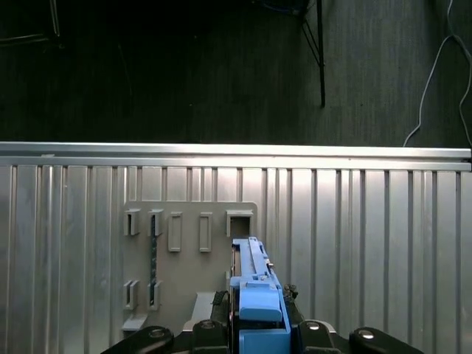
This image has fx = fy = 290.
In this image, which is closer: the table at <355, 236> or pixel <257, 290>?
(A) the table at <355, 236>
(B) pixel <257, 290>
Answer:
B
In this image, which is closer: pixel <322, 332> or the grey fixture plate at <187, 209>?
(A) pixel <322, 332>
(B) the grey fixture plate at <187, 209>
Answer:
A
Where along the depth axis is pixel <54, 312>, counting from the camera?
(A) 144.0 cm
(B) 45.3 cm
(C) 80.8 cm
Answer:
B
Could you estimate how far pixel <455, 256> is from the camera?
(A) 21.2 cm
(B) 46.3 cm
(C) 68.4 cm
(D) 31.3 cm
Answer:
B
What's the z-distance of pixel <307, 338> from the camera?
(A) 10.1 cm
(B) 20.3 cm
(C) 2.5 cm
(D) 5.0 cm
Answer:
A
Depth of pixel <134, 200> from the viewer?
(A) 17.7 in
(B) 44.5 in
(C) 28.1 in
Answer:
A
